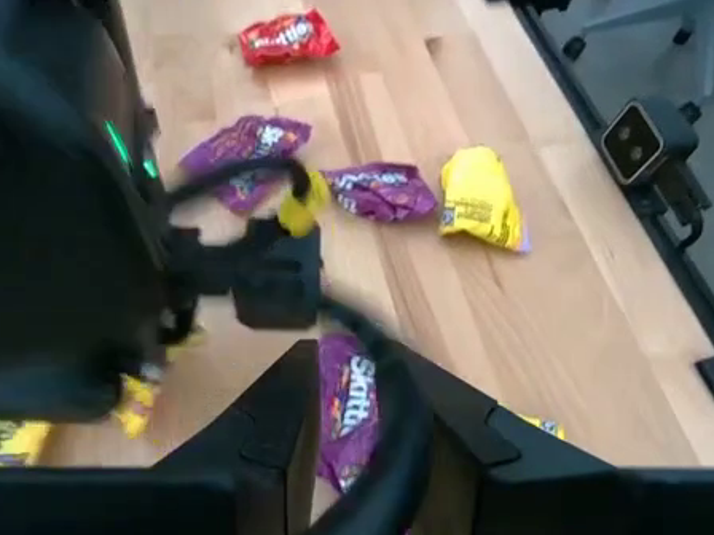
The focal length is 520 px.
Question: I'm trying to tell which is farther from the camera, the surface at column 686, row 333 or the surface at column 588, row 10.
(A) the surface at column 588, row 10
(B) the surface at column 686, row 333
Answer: (A) the surface at column 588, row 10

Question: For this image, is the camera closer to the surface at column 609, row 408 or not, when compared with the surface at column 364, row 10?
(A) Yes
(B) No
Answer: (A) Yes

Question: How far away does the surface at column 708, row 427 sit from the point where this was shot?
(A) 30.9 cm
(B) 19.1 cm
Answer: (A) 30.9 cm

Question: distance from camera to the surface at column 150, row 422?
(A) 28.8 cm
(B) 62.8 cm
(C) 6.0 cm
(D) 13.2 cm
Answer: (A) 28.8 cm

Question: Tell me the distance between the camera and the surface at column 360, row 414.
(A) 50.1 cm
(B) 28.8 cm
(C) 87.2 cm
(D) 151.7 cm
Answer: (B) 28.8 cm

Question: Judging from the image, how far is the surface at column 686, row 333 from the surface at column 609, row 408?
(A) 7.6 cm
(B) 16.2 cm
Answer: (A) 7.6 cm

